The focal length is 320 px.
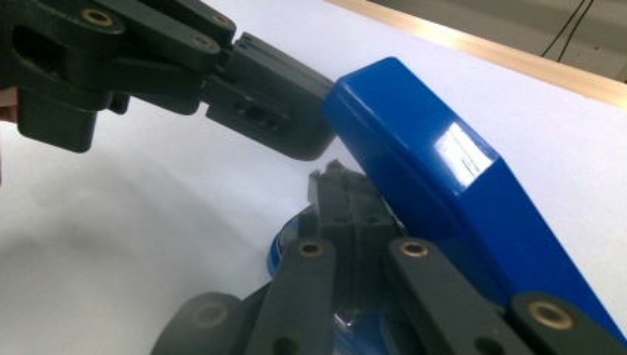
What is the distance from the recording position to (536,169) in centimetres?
17.8

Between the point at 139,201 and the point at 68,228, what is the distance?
3.1cm

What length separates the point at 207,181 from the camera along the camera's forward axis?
6.61 inches

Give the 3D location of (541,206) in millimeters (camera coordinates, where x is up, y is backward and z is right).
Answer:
(-14, -159, 115)

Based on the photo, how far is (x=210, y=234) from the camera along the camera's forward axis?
145 mm

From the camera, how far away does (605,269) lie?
0.136m

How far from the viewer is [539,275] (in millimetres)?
68

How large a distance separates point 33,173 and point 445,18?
1.384 metres

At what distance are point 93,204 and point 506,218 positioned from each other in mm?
172

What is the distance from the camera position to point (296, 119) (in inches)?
3.71

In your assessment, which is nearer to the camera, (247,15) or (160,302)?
(160,302)

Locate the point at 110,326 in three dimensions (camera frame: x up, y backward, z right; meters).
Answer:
(-0.054, -0.117, -0.074)

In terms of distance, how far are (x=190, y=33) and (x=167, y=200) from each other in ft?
0.333

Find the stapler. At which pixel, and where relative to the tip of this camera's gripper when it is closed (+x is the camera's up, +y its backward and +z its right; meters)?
[435, 184], offset (0.007, 0.045, 0.017)

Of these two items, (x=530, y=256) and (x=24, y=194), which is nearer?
(x=530, y=256)

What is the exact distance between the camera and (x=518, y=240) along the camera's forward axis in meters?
0.069

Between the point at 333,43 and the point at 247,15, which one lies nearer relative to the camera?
the point at 333,43

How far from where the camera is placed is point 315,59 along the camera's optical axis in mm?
264
